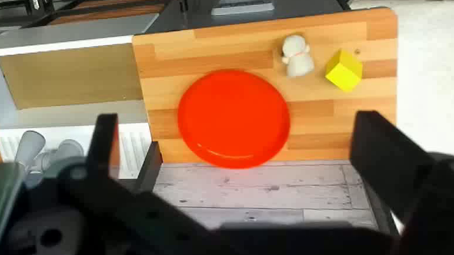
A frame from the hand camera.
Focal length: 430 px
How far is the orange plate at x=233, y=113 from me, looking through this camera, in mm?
725 mm
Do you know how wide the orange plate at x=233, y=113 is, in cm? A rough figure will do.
19 cm
